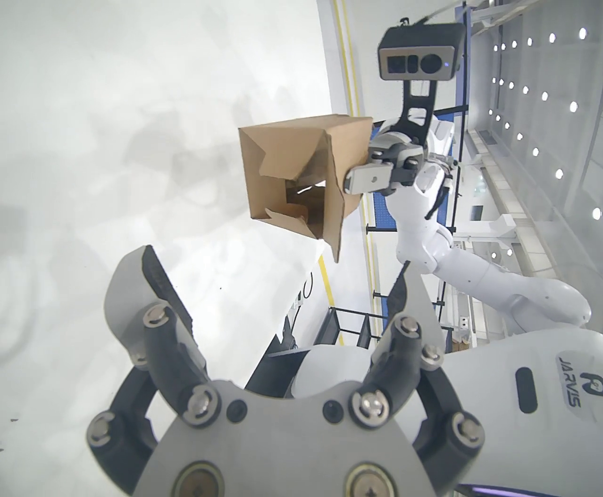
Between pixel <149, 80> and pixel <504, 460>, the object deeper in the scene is pixel <504, 460>.
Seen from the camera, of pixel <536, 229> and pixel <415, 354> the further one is pixel <536, 229>.
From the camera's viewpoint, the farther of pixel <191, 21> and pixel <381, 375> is pixel <191, 21>.
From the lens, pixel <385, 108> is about 2636mm away.
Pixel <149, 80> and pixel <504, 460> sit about 613mm from each other.
